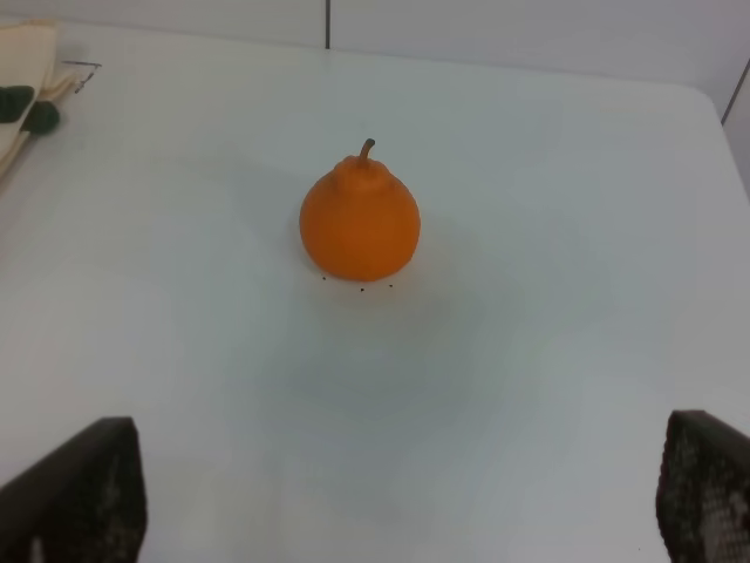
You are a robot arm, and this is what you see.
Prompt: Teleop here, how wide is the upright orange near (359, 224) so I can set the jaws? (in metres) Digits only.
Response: 0.08

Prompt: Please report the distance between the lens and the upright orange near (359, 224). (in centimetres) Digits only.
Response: 45

